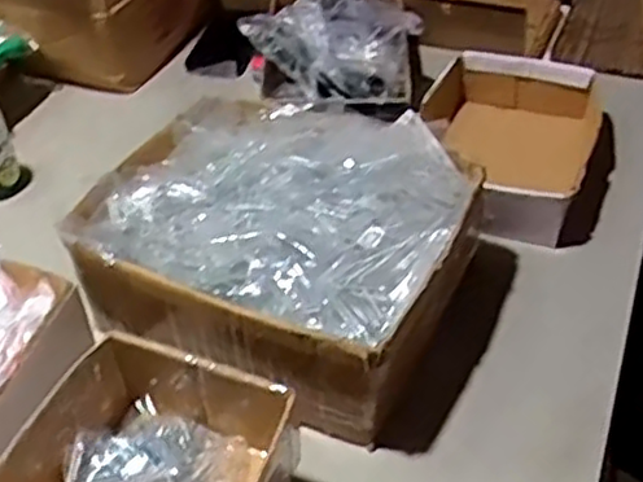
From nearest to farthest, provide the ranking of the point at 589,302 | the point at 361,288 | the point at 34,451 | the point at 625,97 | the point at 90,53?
1. the point at 34,451
2. the point at 361,288
3. the point at 589,302
4. the point at 625,97
5. the point at 90,53

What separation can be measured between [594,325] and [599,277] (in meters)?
0.068

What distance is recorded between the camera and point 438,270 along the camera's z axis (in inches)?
26.07

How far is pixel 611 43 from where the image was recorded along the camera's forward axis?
1.035 metres

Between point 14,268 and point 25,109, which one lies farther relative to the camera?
point 25,109

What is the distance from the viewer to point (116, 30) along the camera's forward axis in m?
0.976

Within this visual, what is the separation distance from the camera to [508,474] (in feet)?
2.185

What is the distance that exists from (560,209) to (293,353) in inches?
12.50

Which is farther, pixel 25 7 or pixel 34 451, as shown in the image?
pixel 25 7

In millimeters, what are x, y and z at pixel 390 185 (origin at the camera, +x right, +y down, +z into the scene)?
(59, -47, 712)

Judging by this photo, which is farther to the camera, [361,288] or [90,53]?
[90,53]

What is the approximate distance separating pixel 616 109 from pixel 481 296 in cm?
28.4

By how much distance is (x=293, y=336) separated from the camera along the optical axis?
620 millimetres

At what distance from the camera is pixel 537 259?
0.811 metres

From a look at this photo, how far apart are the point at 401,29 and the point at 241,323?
1.477ft

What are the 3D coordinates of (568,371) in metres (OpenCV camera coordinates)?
(0.212, 0.112, 0.722)

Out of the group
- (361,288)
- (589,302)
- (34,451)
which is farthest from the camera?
(589,302)

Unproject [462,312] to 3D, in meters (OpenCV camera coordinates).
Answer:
(0.135, 0.069, 0.802)

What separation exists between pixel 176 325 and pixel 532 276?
34.0 cm

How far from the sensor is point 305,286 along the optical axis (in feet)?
2.159

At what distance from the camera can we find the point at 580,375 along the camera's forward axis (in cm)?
72.2

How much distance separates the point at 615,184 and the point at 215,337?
47.0 centimetres

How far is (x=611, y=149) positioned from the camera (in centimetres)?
90.0
